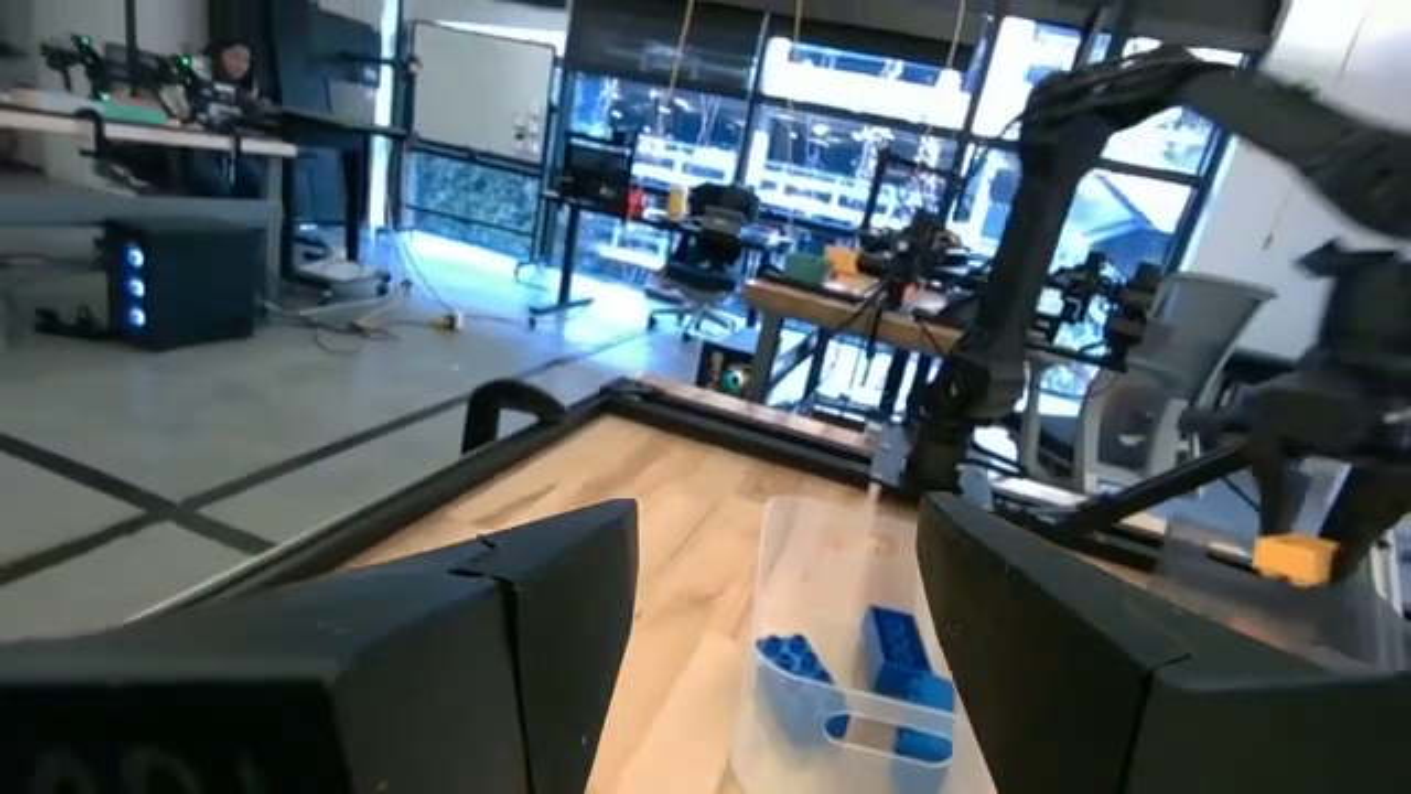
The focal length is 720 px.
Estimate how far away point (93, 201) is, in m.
2.687
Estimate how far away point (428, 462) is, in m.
2.419
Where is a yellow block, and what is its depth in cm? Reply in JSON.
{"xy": [1290, 554], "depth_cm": 47.5}
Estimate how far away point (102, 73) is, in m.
3.031
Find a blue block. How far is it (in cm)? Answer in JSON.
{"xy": [894, 649], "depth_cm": 44.5}
